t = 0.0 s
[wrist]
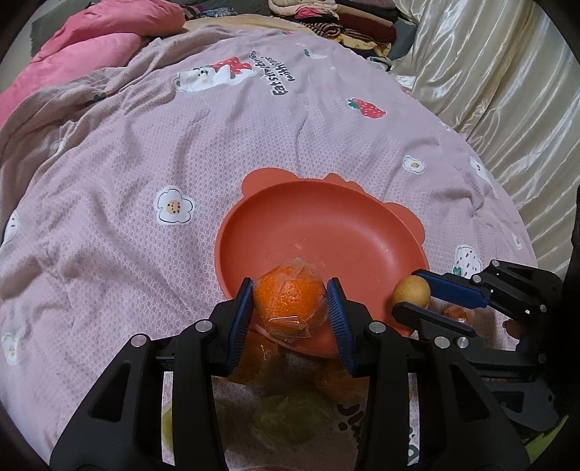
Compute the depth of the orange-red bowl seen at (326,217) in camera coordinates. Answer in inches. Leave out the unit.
7
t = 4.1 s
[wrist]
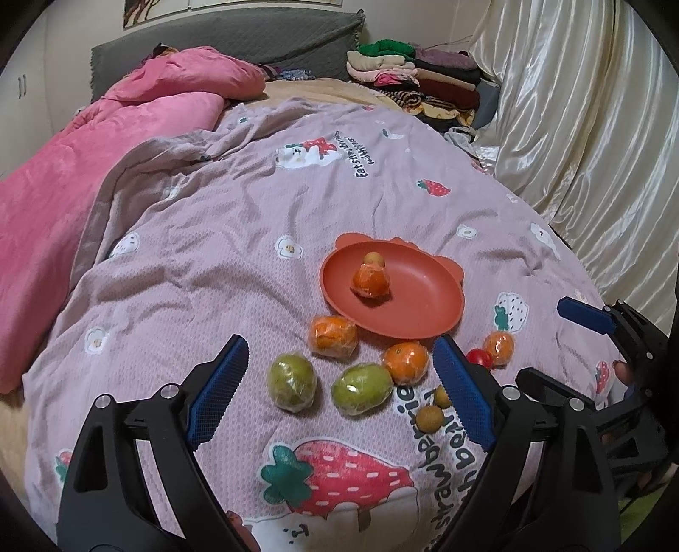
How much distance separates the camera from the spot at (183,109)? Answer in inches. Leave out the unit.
17
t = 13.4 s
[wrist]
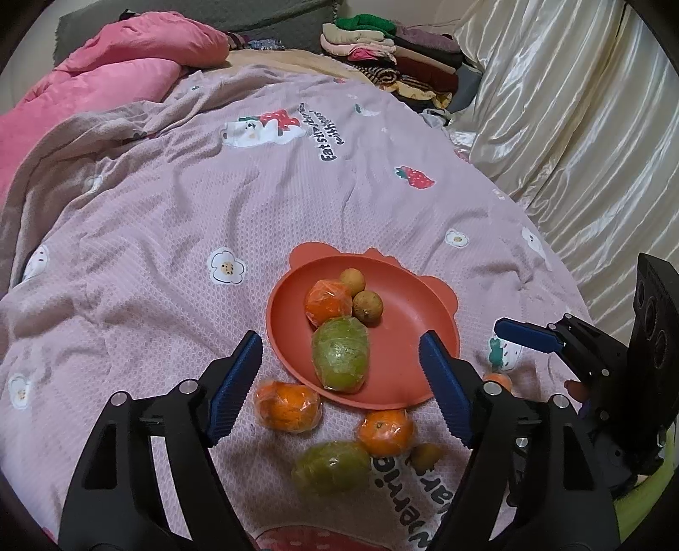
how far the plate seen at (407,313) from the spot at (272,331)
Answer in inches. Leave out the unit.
5
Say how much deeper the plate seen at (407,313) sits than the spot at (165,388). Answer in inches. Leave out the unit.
4
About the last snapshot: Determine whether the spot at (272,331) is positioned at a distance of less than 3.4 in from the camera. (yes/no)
No
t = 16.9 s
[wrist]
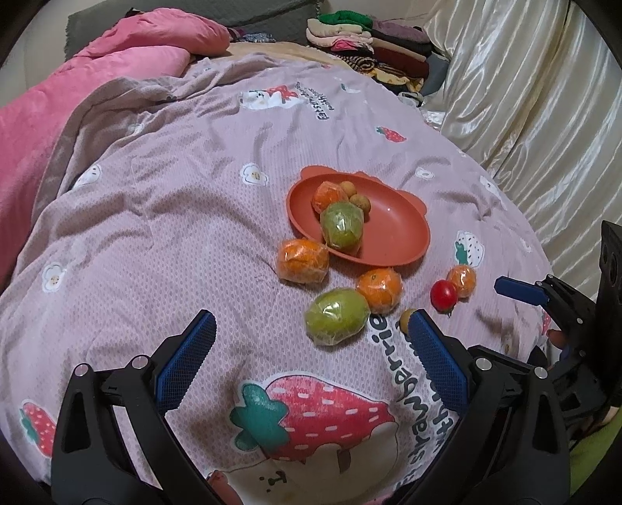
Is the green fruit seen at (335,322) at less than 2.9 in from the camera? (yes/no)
No
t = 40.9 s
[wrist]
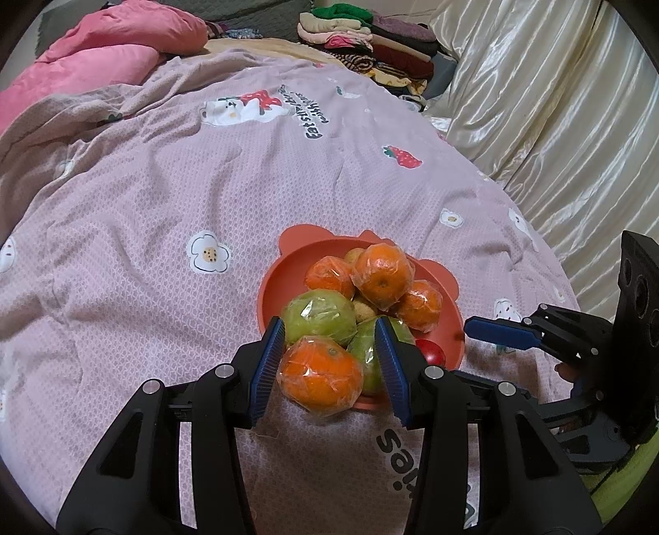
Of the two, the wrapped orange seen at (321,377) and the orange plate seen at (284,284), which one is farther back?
orange plate
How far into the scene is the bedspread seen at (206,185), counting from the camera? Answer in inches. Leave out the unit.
8
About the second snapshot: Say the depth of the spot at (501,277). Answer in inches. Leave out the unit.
13
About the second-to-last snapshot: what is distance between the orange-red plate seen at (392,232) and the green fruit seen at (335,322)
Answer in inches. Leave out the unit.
6
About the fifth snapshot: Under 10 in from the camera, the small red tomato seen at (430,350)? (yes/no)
Yes
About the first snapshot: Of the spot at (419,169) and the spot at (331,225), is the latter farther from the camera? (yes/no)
No
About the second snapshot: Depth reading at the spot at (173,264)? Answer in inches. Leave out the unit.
10
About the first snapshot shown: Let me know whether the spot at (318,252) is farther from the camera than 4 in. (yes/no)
Yes
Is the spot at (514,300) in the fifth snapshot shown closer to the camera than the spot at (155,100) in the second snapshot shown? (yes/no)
Yes
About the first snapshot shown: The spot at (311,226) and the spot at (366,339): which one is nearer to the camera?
spot at (366,339)
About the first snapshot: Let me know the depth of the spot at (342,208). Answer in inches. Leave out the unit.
7
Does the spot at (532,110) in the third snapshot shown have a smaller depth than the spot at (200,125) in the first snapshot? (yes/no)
No
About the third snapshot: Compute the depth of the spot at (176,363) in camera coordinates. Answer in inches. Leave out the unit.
6
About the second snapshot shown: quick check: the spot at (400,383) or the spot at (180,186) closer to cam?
spot at (400,383)
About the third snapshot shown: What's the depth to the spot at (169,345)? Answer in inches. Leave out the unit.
6
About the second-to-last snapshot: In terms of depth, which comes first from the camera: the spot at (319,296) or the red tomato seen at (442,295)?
spot at (319,296)
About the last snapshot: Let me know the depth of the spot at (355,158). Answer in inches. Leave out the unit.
12
